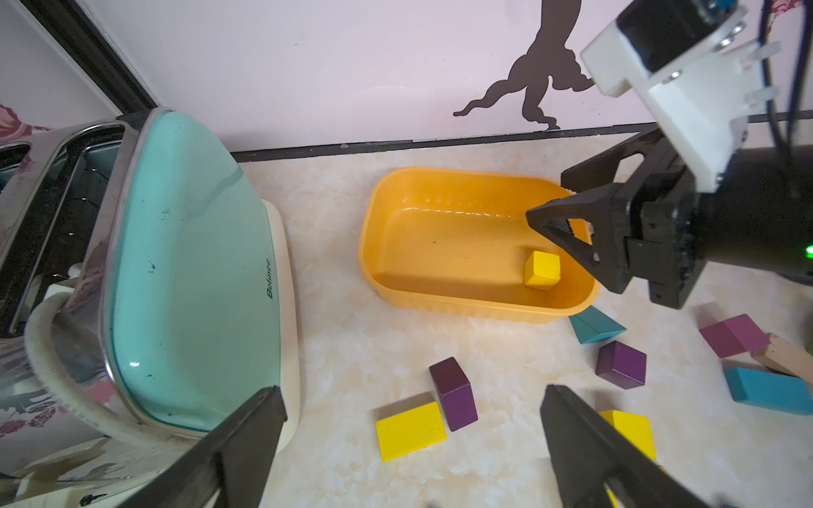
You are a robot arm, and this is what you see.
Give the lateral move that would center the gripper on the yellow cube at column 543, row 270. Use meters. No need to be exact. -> 0.15 to the right
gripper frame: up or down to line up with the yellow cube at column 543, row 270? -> down
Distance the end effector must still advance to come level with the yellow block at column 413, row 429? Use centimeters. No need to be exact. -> 10
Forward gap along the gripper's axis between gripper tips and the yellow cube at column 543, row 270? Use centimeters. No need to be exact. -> 21
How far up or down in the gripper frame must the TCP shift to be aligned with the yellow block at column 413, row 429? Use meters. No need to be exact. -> 0.17 down
